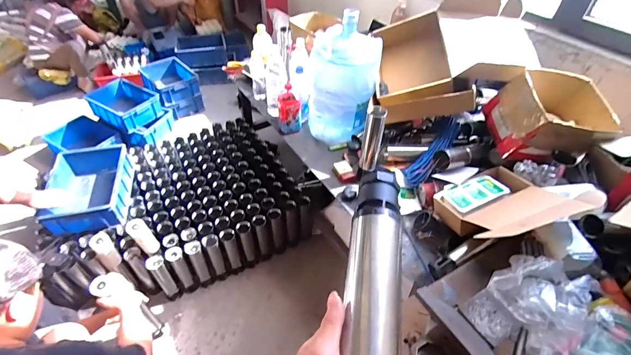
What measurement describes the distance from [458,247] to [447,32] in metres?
0.88

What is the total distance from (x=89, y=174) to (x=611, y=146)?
2.23 meters

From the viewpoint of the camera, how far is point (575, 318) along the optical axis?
0.71 meters

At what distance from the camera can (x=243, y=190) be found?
5.691ft

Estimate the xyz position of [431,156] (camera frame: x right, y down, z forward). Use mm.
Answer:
(422, -77, 1232)

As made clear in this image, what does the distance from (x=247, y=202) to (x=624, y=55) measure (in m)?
1.75

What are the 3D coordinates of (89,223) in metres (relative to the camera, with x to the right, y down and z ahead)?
(-0.993, 0.202, 1.482)

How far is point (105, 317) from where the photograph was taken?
1231mm

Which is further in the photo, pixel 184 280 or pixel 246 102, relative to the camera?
pixel 246 102

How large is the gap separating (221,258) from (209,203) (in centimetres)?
27.5

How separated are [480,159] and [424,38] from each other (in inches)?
22.00

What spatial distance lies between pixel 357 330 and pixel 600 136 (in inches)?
51.19

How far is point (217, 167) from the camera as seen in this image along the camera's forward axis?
1.84m

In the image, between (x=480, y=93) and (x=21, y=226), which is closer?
(x=480, y=93)

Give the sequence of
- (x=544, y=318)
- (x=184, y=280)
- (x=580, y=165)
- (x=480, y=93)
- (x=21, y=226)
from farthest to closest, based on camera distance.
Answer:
(x=21, y=226) > (x=184, y=280) > (x=480, y=93) > (x=580, y=165) > (x=544, y=318)

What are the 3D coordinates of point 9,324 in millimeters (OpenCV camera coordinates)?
(-681, 328, 752)

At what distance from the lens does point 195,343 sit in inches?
58.98

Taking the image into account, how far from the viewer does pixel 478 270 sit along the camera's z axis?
884mm

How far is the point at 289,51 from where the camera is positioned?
5.232ft

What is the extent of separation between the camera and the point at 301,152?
1423 mm

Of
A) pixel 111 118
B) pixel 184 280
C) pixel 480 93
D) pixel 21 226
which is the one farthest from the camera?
pixel 111 118

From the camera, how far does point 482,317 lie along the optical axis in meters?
0.67

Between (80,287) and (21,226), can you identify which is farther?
(21,226)
